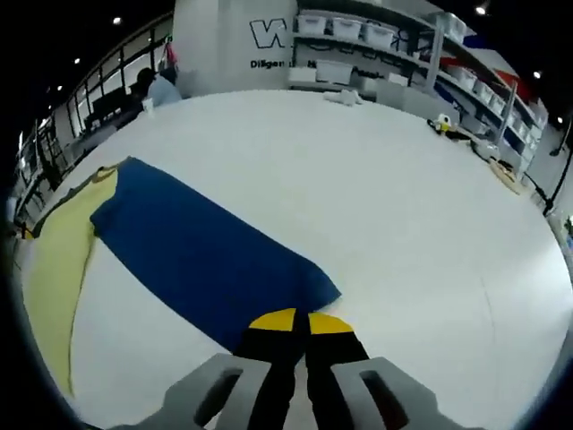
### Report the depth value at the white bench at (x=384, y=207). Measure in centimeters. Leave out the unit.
20.4

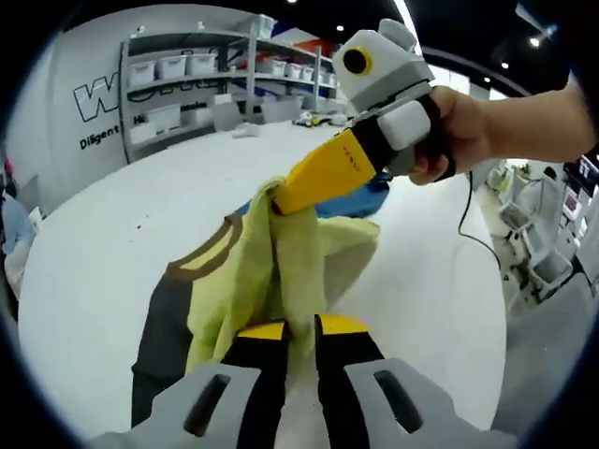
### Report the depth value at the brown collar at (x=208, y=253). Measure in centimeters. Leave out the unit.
22.7

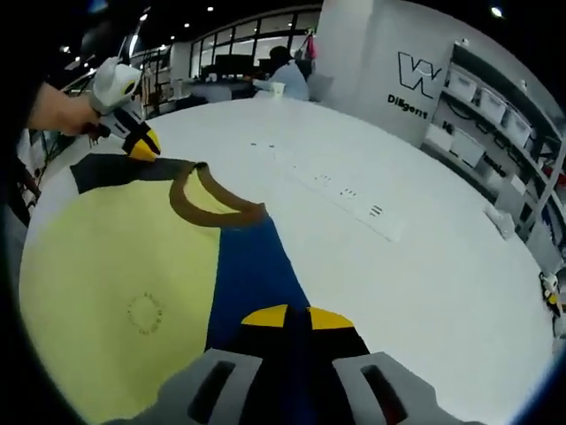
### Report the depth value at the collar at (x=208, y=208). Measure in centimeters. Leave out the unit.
17.9

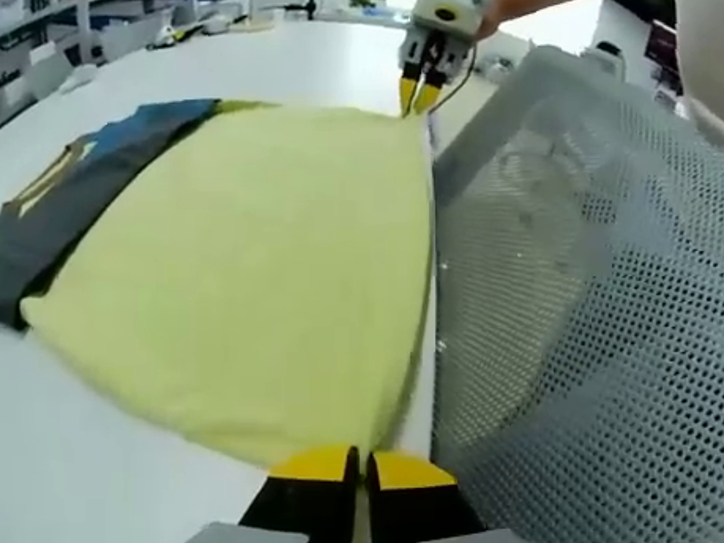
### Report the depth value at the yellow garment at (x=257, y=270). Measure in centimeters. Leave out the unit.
18.0

